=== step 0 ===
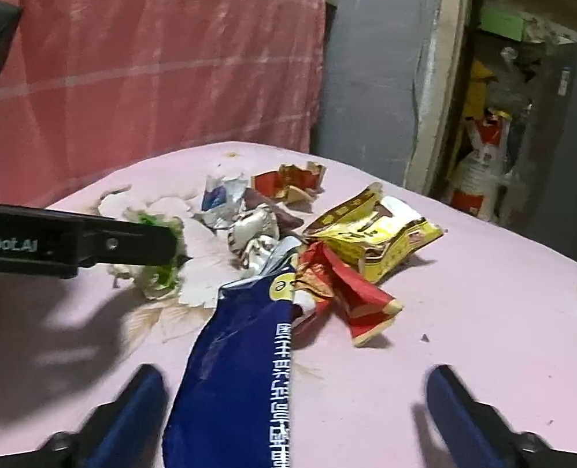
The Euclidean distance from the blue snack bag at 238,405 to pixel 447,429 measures 64 mm.
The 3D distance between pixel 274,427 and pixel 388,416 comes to 55 mm.
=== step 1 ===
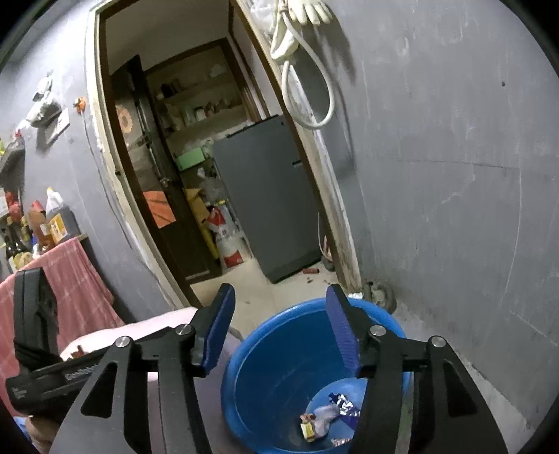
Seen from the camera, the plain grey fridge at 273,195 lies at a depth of 1095 mm.
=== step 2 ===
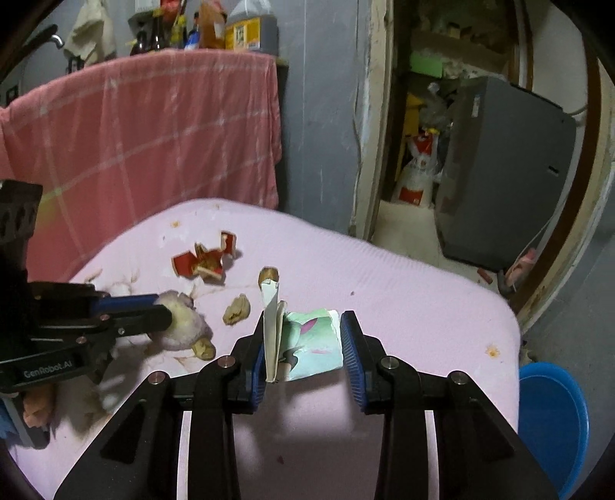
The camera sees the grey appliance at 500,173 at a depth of 639 mm.
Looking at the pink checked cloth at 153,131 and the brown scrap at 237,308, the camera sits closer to the brown scrap.
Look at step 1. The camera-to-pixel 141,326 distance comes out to 316 mm.
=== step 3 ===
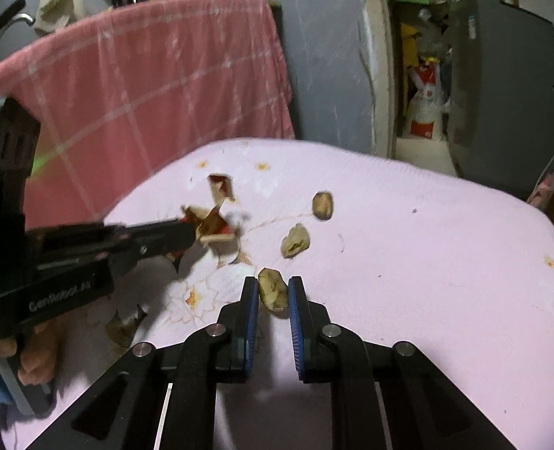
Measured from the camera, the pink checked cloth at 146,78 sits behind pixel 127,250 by 135 mm.
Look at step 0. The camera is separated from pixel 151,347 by 134 mm.
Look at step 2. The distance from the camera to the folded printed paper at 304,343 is 115 mm.
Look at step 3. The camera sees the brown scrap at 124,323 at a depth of 122 mm.
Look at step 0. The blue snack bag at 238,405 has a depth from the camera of 93 mm.
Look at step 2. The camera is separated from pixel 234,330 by 162 mm.
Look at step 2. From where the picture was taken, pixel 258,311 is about 178 mm away.
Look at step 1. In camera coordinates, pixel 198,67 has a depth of 1523 mm.
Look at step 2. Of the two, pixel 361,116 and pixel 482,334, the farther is pixel 361,116.
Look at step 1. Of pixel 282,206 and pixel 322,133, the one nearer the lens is pixel 322,133.
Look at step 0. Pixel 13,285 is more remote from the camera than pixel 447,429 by 74 mm.
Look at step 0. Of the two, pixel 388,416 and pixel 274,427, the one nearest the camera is pixel 274,427.
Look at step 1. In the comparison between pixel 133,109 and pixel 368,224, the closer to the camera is pixel 368,224.
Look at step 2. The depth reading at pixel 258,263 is 215 mm.
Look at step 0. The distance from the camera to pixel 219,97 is 447 mm.
